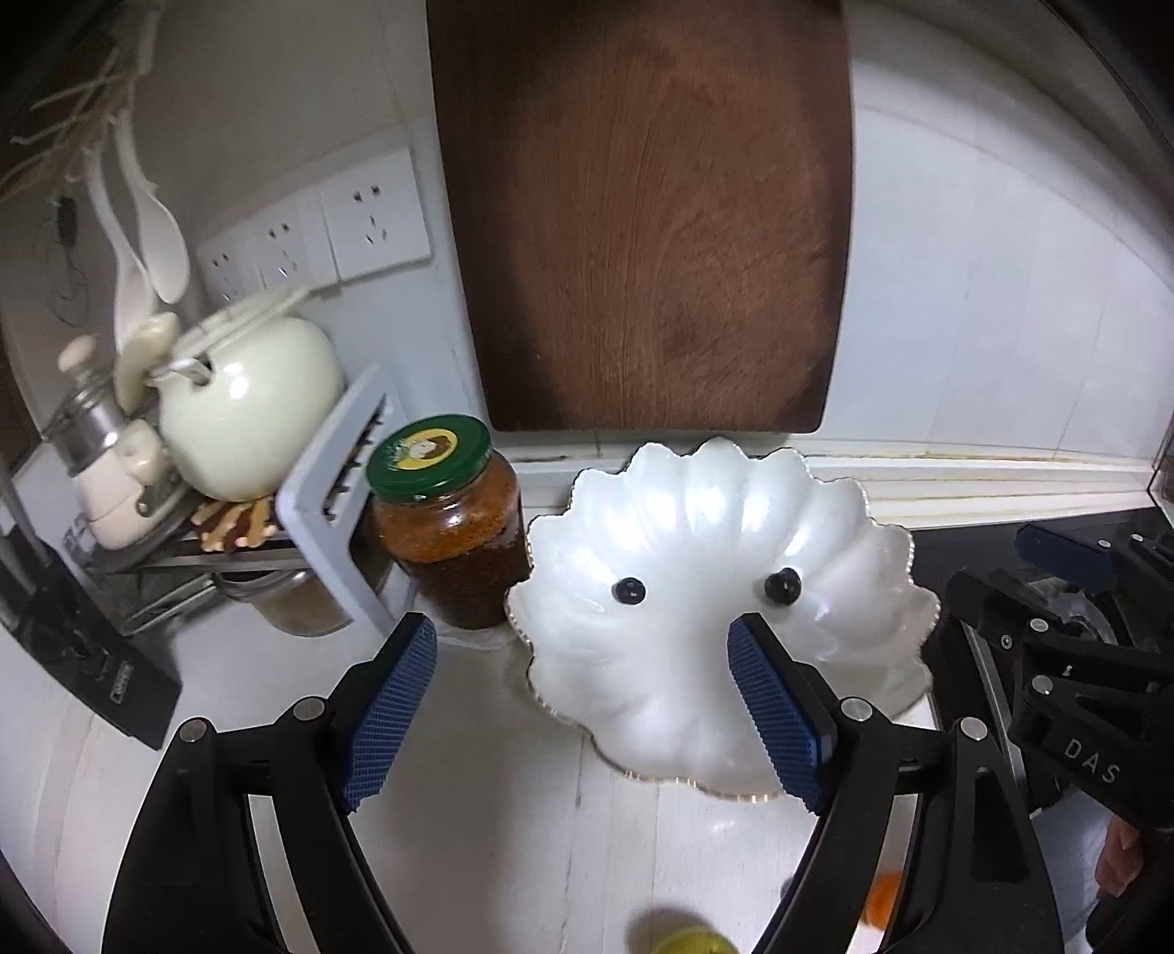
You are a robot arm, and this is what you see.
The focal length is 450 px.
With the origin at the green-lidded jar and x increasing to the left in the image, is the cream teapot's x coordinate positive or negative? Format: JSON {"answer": "positive"}
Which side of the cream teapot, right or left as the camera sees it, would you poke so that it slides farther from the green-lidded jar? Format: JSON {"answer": "right"}
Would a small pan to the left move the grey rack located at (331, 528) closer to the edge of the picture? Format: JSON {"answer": "no"}
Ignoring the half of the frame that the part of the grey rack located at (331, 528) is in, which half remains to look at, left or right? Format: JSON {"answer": "right"}
